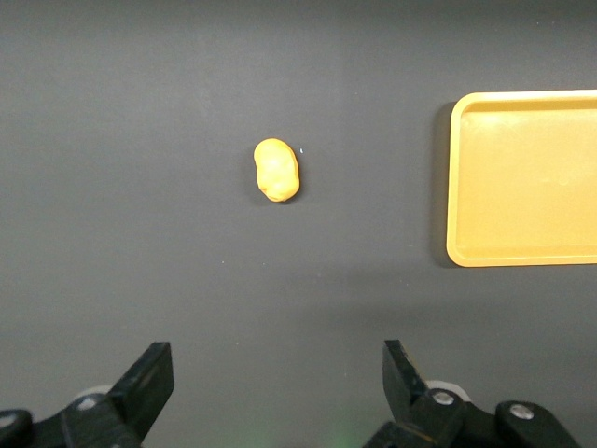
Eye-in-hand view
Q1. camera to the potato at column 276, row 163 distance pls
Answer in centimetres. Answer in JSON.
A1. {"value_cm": 52.2}

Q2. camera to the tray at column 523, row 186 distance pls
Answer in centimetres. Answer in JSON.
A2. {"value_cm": 56.9}

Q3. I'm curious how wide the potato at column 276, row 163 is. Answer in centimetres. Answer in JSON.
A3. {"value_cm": 6.0}

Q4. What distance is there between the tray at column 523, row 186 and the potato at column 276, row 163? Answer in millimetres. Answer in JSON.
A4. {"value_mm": 392}

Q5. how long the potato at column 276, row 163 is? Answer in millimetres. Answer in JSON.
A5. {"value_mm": 91}

